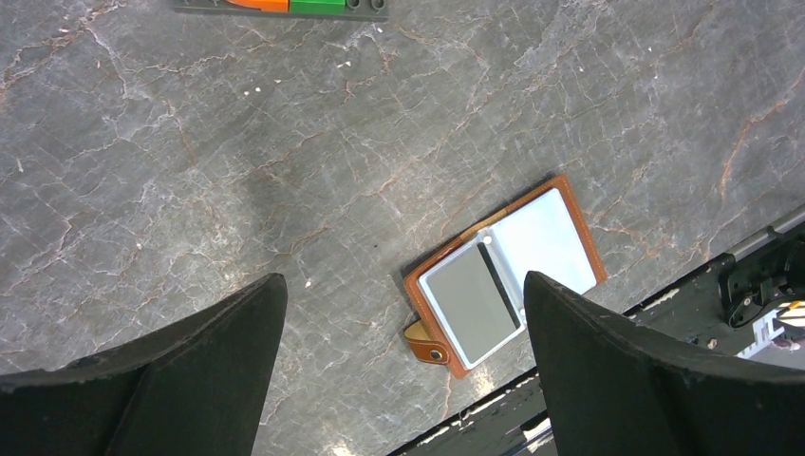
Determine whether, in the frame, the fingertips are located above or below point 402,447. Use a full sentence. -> The fingertips appear above point 402,447 in the frame.
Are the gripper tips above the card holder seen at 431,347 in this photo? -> Yes.
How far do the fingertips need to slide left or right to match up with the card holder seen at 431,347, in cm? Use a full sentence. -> To line the gripper up with the card holder seen at 431,347, it needs to move 1.9cm right.
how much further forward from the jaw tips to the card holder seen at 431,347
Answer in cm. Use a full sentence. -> The approach-axis offset between the TCP and the card holder seen at 431,347 is 4.7cm.
